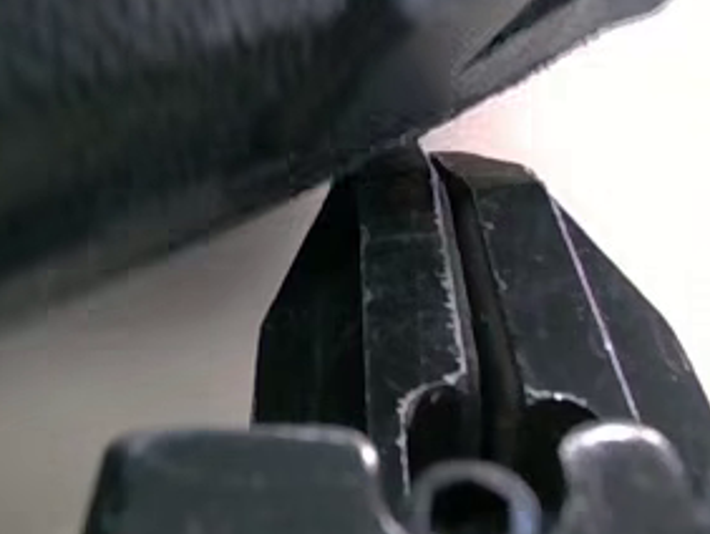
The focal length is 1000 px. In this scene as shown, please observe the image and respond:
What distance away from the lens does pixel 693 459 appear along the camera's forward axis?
0.198ft

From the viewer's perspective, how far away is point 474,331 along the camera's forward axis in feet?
0.23

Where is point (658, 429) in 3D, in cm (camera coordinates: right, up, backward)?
(1.8, -1.0, -6.2)

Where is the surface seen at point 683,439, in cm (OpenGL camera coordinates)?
(2.0, -1.0, -6.1)

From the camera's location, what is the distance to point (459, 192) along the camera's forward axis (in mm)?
79

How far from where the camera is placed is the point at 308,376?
67 millimetres

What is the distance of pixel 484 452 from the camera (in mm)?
68

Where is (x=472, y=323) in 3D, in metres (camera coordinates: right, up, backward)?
(0.008, -0.004, -0.070)

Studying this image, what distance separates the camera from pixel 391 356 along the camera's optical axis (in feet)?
0.21

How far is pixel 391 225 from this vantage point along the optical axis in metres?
0.07

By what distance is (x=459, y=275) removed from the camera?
0.238 ft

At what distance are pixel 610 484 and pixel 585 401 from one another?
1.0cm

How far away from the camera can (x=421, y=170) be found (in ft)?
0.26
